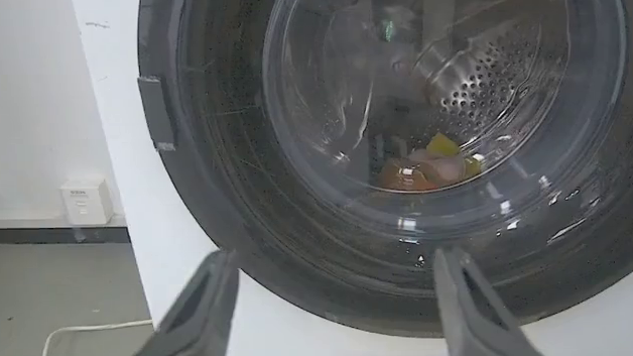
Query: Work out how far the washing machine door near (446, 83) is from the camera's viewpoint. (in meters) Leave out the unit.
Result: 0.46
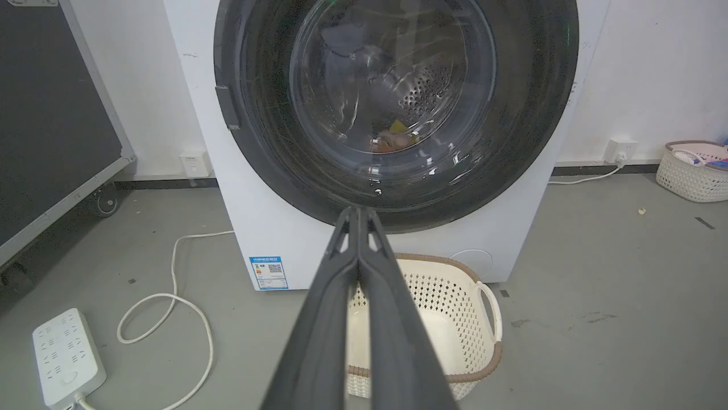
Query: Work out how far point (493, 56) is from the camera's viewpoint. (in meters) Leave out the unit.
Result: 0.40
